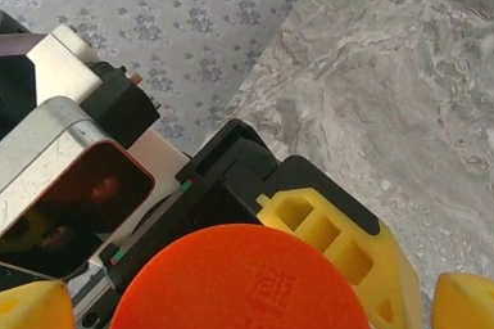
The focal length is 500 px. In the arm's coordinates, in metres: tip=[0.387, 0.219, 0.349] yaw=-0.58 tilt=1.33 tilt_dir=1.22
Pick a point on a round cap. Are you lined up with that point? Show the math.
Round cap: at (238, 325)
Spot straight below the gripper: (252, 301)
Gap right in the picture ~ -0.002 m
Gap up in the picture ~ -0.005 m
Picture right, in the arm's axes = (cos(yaw), sin(yaw)) = (cos(-0.58), sin(-0.58)) = (0.836, -0.548)
Picture up, in the arm's axes = (-sin(yaw), cos(yaw)) = (0.548, 0.836)
Move = gap right * picture right + gap up * picture up = -0.002 * (0.836, -0.548) + (-0.005) * (0.548, 0.836) = (-0.004, -0.003) m
Goal = tip + move = (0.387, 0.219) + (-0.004, -0.003) = (0.383, 0.216) m
Distance to move = sqrt((-0.004)**2 + (-0.003)**2) = 0.005 m
Lined up (within 0.02 m)? 0.005 < 0.02, so yes
